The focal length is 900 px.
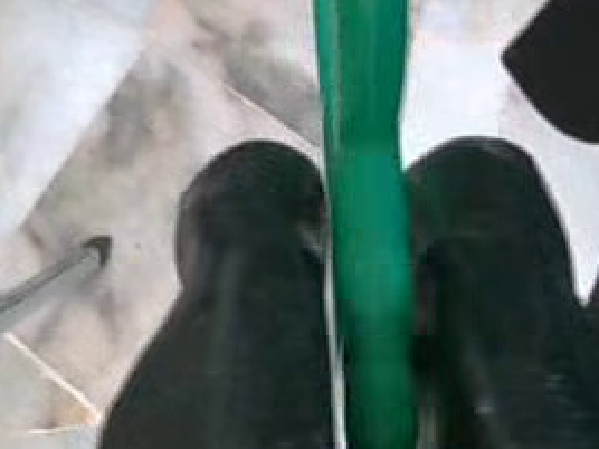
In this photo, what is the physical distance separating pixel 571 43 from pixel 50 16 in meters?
0.774

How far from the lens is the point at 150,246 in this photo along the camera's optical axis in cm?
88.9

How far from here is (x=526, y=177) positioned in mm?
91

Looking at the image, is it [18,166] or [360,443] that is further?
[18,166]

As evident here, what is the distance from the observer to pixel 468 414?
68mm

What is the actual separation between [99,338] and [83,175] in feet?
0.583

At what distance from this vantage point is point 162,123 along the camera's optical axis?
3.094ft

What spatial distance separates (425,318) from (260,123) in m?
0.857

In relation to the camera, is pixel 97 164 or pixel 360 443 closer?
pixel 360 443

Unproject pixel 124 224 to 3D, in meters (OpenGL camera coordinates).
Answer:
(-0.177, 0.000, -0.903)

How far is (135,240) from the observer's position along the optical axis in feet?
2.935

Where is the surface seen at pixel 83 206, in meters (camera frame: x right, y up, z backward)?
(-0.221, 0.018, -0.917)

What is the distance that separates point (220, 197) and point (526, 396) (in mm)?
36

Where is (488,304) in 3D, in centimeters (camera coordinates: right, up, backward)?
(1.5, -0.6, -7.3)

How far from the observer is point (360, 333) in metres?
0.078

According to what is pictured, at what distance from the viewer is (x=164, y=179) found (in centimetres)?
91.6

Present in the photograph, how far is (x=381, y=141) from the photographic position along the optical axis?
0.084 meters

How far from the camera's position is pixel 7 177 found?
0.941m

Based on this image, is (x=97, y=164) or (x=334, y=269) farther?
(x=97, y=164)

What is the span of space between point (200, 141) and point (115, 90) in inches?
4.72
